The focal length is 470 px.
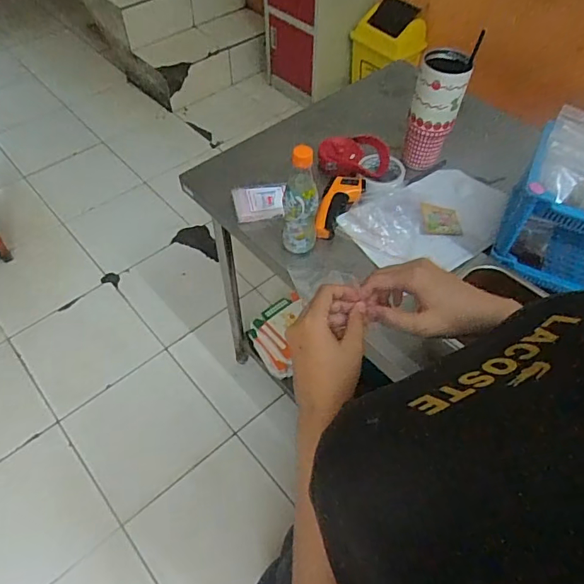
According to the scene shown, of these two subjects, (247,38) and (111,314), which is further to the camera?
(247,38)

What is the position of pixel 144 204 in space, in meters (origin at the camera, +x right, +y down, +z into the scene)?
(-0.753, -0.450, 2.418)

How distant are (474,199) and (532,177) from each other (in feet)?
0.636

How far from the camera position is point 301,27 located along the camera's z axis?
253.8cm

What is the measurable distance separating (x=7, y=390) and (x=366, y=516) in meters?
1.704

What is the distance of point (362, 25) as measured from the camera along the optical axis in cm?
212.0

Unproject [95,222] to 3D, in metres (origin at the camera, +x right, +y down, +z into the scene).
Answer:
(-0.944, -0.335, 2.273)

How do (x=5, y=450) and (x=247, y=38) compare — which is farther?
(x=247, y=38)

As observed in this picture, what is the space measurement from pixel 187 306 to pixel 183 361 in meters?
0.216

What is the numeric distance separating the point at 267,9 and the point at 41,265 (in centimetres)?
163.0

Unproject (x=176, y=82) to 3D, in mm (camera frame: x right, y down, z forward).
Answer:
(-640, -1155, 2614)

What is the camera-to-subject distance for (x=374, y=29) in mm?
2187

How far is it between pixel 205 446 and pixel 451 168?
114.4 centimetres

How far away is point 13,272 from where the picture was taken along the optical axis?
6.230 ft

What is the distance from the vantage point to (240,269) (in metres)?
1.827

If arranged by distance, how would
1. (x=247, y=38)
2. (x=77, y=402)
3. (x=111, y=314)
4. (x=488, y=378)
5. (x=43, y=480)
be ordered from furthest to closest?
(x=247, y=38) → (x=111, y=314) → (x=77, y=402) → (x=43, y=480) → (x=488, y=378)

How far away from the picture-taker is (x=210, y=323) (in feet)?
5.798

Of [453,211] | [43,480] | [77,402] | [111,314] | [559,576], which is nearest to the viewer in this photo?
[559,576]

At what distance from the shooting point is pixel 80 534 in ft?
4.475

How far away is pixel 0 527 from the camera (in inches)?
52.81

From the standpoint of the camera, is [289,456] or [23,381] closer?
[289,456]

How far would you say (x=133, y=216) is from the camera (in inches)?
93.14

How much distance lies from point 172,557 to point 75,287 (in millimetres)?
1184
